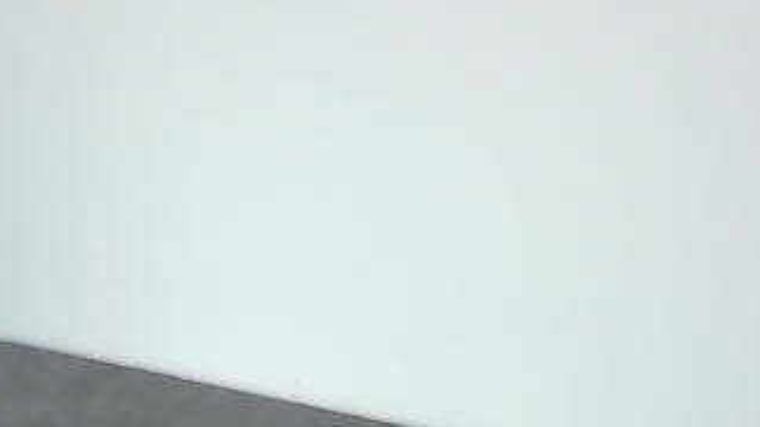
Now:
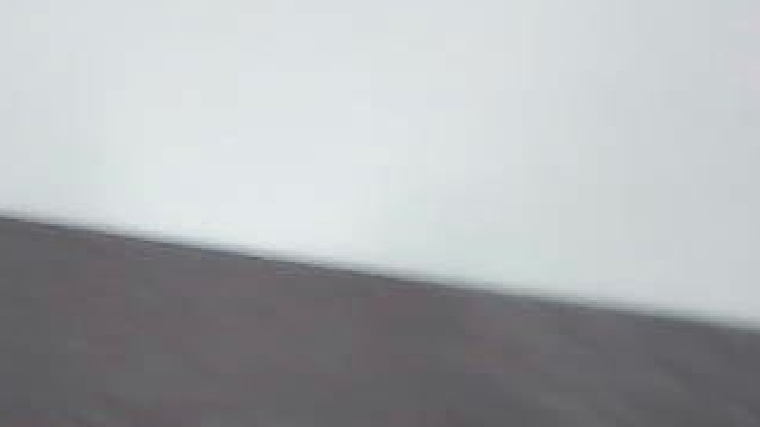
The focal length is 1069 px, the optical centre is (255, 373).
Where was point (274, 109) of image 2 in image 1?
[625, 309]
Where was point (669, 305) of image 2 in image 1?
out of view
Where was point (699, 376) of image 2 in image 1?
out of view
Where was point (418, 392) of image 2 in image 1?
out of view
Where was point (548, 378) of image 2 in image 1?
out of view
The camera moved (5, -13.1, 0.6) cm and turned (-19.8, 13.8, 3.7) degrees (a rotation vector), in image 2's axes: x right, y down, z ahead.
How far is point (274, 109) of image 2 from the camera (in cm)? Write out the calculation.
Match in image 1: (625, 309)
Lens distortion: small
With the camera's turn undone = (625, 309) rotated by (19.8, -13.8, -3.7) degrees = (354, -90)
Disparity in y = -90 - 109 = -199 px
Pixels from centre = -90 - 373 = -463 px
Depth = (focal length * move down - pixels from centre * move ahead) / disparity = (1069 * (-13.1) - (-463) * 0.6) / (-199) = (-14003.9 - (-277.8)) / (-199) = -13726.1 / (-199) = 69.0 cm
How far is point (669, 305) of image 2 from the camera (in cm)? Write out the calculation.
Match in image 1: out of view, so can't triangulate
Depth by eye ≈ 84.1 cm
